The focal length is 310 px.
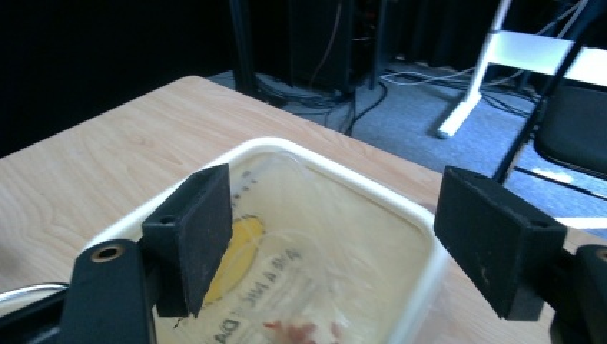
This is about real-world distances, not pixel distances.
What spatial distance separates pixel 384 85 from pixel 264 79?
72.3cm

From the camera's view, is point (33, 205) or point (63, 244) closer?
point (63, 244)

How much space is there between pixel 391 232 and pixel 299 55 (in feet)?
4.860

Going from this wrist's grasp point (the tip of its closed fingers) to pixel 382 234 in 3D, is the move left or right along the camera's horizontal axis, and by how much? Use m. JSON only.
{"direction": "right", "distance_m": 0.045}

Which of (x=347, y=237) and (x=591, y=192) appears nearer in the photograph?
(x=347, y=237)

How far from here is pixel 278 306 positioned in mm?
281

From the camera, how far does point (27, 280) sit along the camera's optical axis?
316mm

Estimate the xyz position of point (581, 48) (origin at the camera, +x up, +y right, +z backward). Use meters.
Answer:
(0.242, 0.547, -0.608)

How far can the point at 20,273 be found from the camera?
0.322 meters

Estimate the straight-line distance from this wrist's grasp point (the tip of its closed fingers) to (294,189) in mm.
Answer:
136

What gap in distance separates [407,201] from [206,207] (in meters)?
0.139

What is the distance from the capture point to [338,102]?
5.686ft

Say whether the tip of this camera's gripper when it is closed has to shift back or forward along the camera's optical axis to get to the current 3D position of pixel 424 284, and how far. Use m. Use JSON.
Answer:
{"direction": "forward", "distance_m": 0.037}

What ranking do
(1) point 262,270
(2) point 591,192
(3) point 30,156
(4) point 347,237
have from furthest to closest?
(2) point 591,192 → (3) point 30,156 → (1) point 262,270 → (4) point 347,237

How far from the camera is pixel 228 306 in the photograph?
0.279m

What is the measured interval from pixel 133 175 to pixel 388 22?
1413 millimetres

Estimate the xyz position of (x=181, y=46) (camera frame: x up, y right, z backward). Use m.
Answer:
(0.499, -0.486, -1.236)

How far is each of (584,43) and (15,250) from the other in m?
0.963

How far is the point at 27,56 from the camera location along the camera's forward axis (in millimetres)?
845

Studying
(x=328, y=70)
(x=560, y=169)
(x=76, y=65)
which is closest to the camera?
(x=76, y=65)

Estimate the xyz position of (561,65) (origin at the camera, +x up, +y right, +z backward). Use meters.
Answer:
(0.228, 0.556, -0.663)

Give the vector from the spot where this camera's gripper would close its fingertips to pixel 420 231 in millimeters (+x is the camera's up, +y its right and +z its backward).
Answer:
(-28, 59, -68)

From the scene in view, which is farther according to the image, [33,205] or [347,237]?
[33,205]

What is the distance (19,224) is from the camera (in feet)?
1.217

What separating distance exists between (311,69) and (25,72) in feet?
3.648

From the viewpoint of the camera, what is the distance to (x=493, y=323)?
0.271 m

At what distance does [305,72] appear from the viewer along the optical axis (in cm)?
159.8
